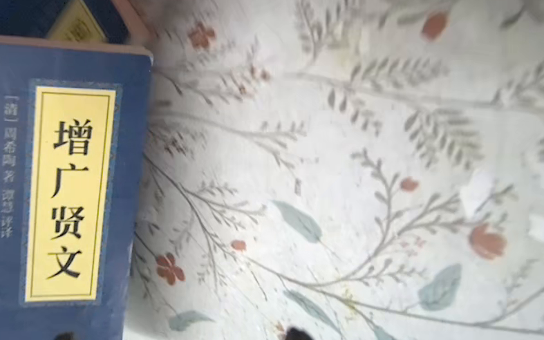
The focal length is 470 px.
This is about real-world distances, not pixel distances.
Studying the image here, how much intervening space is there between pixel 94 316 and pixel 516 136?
0.582 ft

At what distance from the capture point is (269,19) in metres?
0.202

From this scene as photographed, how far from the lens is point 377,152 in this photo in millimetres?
202

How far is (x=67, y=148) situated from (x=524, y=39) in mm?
168

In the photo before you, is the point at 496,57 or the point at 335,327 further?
the point at 335,327

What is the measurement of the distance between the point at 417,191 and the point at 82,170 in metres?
0.132

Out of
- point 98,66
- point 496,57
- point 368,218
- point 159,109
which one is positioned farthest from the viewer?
point 159,109

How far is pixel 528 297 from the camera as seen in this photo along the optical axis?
7.81 inches

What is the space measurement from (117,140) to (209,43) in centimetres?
6.8

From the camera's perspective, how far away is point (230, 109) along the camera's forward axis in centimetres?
22.0

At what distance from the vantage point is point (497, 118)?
0.185 meters

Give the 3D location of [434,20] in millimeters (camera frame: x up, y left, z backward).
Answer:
(53, -59, -182)

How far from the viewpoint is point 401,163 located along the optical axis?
200 mm

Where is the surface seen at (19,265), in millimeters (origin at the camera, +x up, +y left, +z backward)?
(-36, 101, -178)

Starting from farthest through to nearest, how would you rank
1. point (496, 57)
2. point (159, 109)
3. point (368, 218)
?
point (159, 109)
point (368, 218)
point (496, 57)

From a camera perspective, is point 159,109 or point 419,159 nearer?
point 419,159

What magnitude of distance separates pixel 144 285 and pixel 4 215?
112 mm

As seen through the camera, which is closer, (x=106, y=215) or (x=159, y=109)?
(x=106, y=215)

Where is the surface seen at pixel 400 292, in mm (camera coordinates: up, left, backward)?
(-45, -50, -215)

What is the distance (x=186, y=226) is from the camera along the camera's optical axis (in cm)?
24.6

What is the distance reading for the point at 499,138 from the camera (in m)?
0.187

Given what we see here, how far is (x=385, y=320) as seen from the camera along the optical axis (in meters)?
0.220

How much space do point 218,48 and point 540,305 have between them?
0.510 feet
